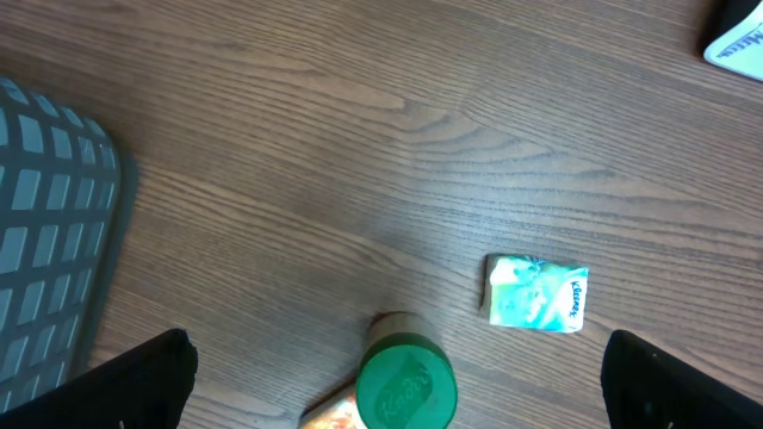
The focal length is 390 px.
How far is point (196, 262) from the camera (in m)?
0.330
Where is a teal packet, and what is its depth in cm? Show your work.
Position in the image: (537, 287)
Opposite edges: (485, 288), (584, 298)
Size in pixels = √((584 − 485)² + (298 − 288)²) = 100 px
Physical size ≈ 7.5 cm
Depth = focal length × physical size / size in pixels = 390 × 7.5 / 100 = 29.2 cm
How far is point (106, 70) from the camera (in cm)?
33.4
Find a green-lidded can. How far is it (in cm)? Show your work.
Position in the image: (407, 389)
Opposite edges: (360, 370), (452, 370)
Size in pixels = 452 − 360 = 92 px
Physical size ≈ 5.7 cm
Depth = focal length × physical size / size in pixels = 390 × 5.7 / 92 = 24.2 cm
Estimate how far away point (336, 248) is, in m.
0.327
